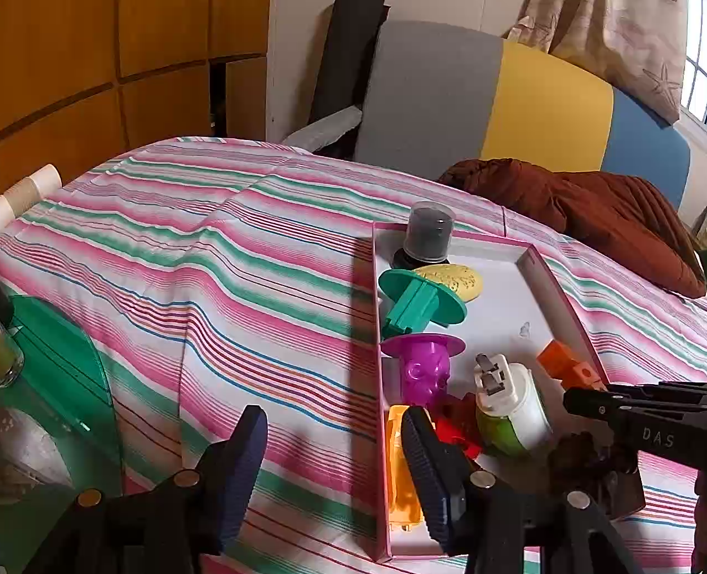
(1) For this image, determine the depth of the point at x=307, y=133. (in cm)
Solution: Approximately 72.5 centimetres.
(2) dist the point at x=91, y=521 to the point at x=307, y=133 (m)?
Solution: Straight line: 0.795 metres.
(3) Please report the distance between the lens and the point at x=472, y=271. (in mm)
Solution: Estimated at 293 millimetres.
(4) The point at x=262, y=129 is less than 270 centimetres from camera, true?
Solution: yes
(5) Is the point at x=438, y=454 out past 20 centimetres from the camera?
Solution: no
